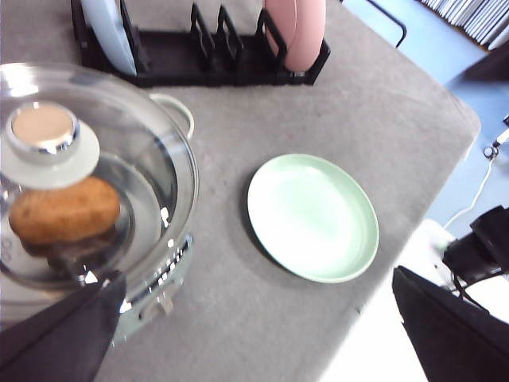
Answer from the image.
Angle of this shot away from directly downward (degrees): 37
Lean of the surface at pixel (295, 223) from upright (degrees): 89
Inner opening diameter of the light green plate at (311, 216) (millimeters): 198
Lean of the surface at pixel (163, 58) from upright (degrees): 89
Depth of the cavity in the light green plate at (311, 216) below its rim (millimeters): 17
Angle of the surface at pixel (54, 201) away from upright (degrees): 66
